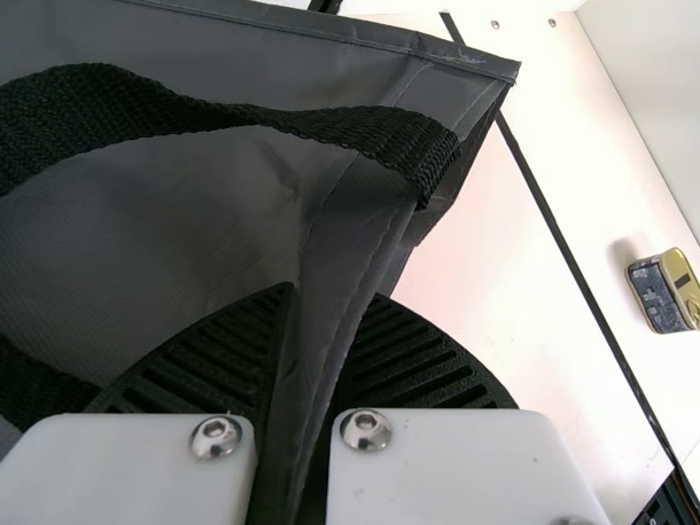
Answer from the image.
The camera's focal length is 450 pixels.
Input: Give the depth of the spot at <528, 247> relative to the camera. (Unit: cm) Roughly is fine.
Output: 50
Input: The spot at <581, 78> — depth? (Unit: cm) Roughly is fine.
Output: 66
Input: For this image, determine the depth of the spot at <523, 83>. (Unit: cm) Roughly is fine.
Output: 58
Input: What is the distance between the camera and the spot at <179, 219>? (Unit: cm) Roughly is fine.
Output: 22
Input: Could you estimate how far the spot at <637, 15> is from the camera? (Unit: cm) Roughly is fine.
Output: 65
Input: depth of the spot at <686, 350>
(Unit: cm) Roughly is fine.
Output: 58
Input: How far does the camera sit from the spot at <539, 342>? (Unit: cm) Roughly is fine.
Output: 46
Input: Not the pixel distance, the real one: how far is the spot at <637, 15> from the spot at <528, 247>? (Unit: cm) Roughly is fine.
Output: 44
